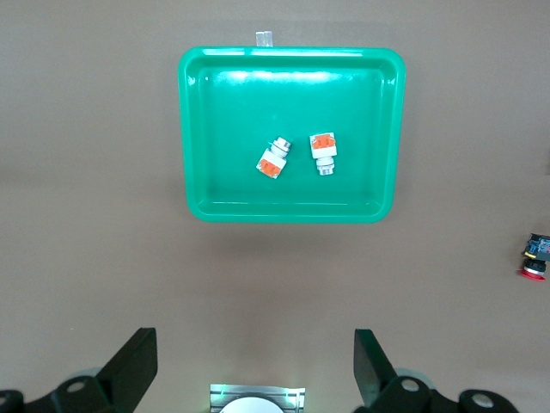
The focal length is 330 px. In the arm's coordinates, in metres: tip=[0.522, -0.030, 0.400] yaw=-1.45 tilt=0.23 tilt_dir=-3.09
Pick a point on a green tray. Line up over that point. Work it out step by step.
Green tray: at (245, 96)
Spot straight below the gripper: (274, 174)
Gap right in the image ~ -0.044 m
Gap up in the image ~ 0.117 m
Image right, in the arm's axes = (cos(yaw), sin(yaw)) = (cos(-1.45), sin(-1.45)) = (0.121, -0.993)
Image up, in the arm's axes = (-sin(yaw), cos(yaw)) = (0.993, 0.121)
Move = gap right * image right + gap up * image up = -0.044 * (0.121, -0.993) + 0.117 * (0.993, 0.121) = (0.111, 0.058) m
Target = tip + move = (0.522, -0.030) + (0.111, 0.058) = (0.633, 0.028) m
Length of the move = sqrt(0.111**2 + 0.058**2) = 0.125 m
Lined up to begin with (within 0.02 m)? 0.125 >= 0.02, so no
